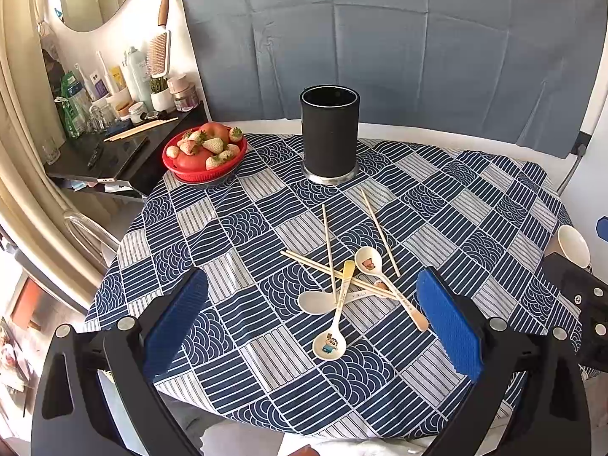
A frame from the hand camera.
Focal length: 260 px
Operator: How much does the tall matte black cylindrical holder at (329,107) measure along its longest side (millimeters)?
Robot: around 193 millimeters
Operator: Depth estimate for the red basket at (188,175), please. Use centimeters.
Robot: I'd say 44.0 centimeters.
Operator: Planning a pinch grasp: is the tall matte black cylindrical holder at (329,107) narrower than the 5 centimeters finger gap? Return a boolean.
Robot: False
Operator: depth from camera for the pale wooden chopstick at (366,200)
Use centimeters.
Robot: Somewhere near 46.2 centimeters.
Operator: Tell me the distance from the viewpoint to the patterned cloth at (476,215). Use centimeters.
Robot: 42.1 centimeters or so.
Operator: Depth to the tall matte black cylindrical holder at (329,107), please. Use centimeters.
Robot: It's 39.7 centimeters away.
